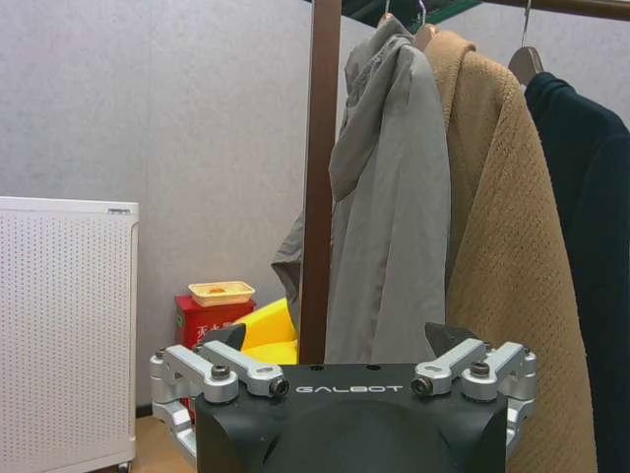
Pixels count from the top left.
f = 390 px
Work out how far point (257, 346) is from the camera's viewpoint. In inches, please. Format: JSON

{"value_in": 72.6}

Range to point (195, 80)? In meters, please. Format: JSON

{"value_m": 1.826}

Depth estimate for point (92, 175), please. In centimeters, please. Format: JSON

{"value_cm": 165.3}

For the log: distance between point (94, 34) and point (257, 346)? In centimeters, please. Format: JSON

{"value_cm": 151.5}

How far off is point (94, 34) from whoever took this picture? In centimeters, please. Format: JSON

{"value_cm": 159.3}

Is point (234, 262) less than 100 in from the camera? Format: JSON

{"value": true}

